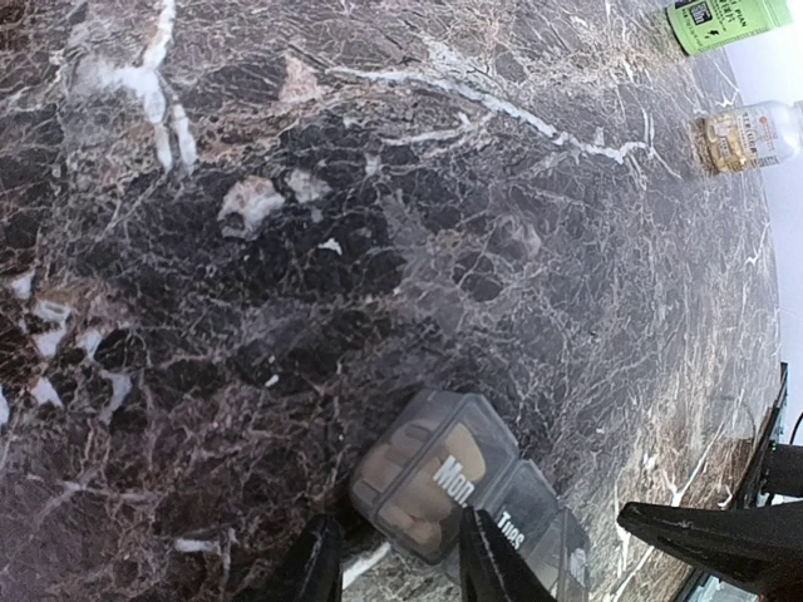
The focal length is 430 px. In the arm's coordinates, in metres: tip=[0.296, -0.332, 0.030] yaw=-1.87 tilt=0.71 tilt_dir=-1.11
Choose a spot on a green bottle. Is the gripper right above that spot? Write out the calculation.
Green bottle: pixel (707, 25)
Spot straight below the gripper: (401, 530)
Error right in the image ≈ 0.283 m
Error up in the image ≈ 0.278 m
Image right, in the arm's axes = (cos(yaw), sin(yaw)) = (cos(-1.87), sin(-1.87)) = (-0.295, -0.956)
Image up, in the arm's axes = (-sin(yaw), cos(yaw)) = (0.956, -0.295)
Move = error right * image right + error up * image up = 0.283 * (-0.295, -0.956) + 0.278 * (0.956, -0.295) = (0.182, -0.353) m
New position = tip + move = (0.296, -0.332) + (0.182, -0.353) = (0.478, -0.685) m
Distance to move = sqrt(0.182^2 + (-0.353)^2) = 0.397 m
Lined up (within 0.02 m)? 0.397 >= 0.02, so no
